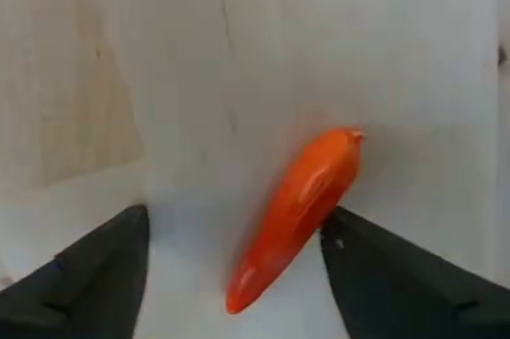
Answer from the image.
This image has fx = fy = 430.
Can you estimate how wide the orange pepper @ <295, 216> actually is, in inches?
0.5 in.
